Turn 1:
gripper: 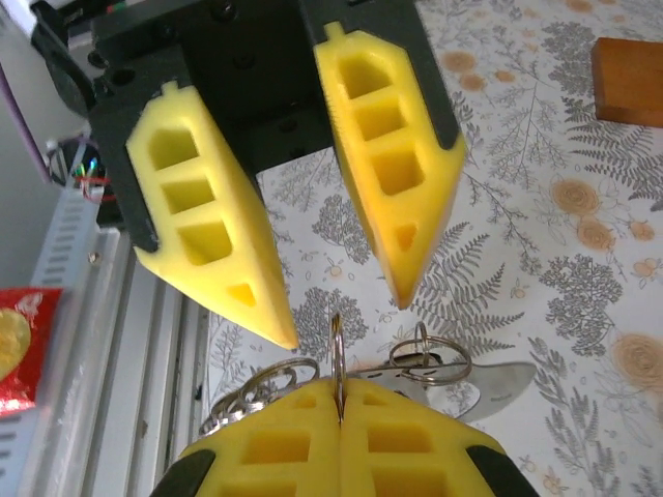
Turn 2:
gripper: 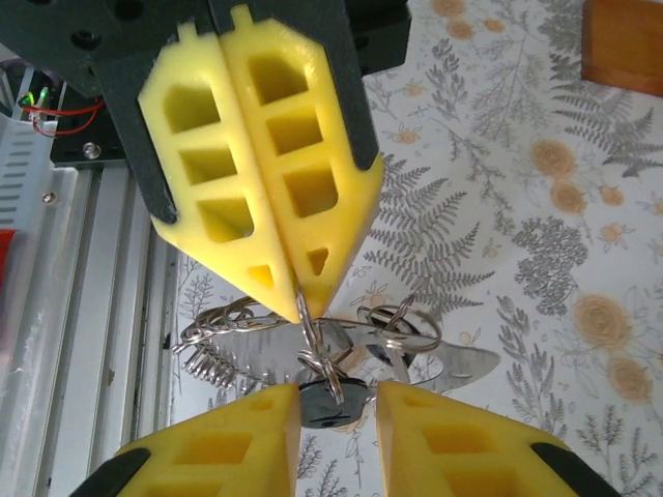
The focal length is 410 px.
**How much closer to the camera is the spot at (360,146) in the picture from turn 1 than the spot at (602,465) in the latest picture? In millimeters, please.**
165

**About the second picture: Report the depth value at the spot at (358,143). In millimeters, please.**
85

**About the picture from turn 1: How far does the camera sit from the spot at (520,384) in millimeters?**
272

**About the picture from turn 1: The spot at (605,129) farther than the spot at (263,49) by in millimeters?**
284

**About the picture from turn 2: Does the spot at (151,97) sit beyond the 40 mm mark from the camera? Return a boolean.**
True

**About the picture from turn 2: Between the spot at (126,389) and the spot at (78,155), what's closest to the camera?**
spot at (126,389)

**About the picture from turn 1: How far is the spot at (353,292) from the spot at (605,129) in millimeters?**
308

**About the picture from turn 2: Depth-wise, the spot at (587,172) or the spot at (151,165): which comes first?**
spot at (151,165)

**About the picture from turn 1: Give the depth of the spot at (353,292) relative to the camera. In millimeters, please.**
319

